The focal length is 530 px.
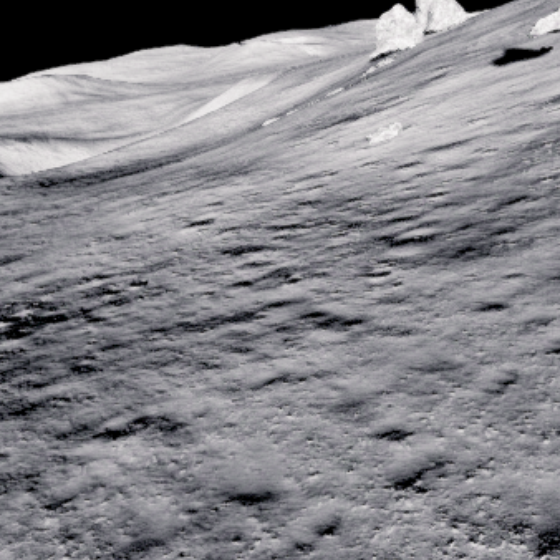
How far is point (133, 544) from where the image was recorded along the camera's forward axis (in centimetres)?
788

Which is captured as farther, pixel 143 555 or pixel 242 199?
pixel 242 199

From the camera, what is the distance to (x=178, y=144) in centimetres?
7984

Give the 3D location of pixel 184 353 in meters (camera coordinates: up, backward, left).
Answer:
(-1.83, -13.24, 2.33)

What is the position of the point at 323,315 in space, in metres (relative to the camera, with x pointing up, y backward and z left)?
(-0.89, -13.15, -1.12)

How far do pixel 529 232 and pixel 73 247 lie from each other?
21.6 metres

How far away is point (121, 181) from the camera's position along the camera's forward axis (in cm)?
4859

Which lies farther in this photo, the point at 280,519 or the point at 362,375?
the point at 362,375

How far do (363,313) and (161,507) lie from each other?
21.0 ft

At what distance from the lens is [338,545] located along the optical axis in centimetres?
691

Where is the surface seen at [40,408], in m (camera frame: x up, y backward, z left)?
(-2.96, -12.45, 5.47)

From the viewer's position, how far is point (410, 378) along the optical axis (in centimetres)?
986

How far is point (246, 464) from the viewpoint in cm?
888

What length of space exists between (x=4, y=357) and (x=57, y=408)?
477 cm

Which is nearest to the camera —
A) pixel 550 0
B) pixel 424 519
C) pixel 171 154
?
pixel 424 519

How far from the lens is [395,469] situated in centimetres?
787

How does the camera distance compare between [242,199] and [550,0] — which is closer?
[242,199]

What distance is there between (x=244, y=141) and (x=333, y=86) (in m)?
31.9

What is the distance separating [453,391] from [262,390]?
12.4 ft

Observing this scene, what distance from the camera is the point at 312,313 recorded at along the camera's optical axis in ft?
44.0

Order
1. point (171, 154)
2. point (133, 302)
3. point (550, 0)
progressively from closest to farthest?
1. point (133, 302)
2. point (550, 0)
3. point (171, 154)

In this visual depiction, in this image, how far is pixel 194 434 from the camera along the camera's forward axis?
10023mm

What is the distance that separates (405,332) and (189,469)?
17.4 feet
